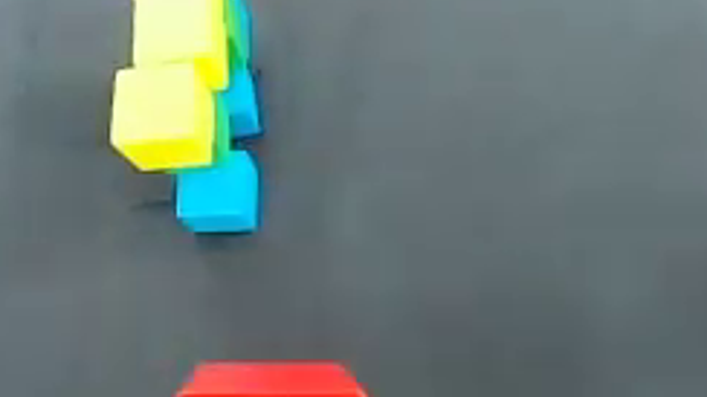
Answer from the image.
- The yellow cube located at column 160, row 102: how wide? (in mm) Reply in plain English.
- The real-world width of the yellow cube located at column 160, row 102 is close to 37 millimeters.
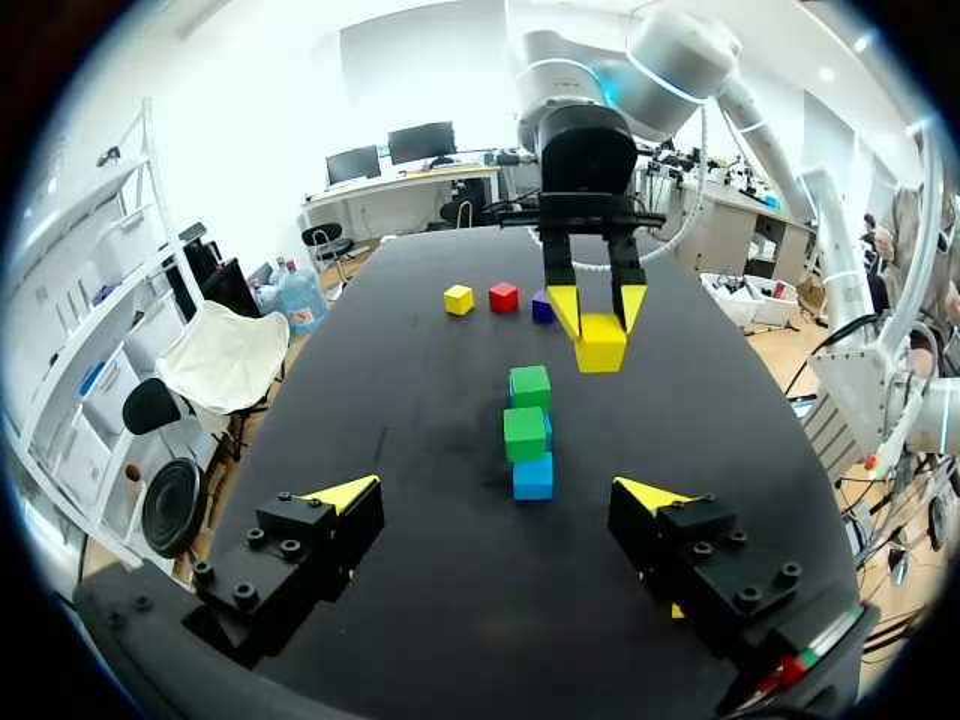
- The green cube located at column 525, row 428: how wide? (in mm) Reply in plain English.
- The real-world width of the green cube located at column 525, row 428 is close to 30 millimeters.
